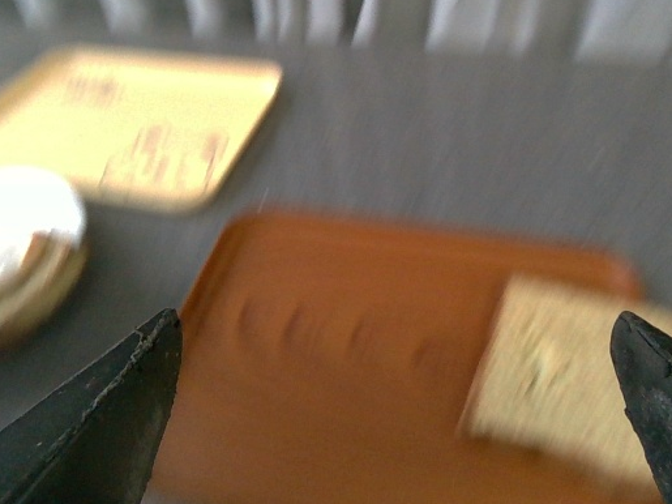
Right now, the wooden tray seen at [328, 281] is 278 mm from the gripper tips.
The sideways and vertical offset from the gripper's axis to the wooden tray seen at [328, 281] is 27 mm to the left and 164 mm down.
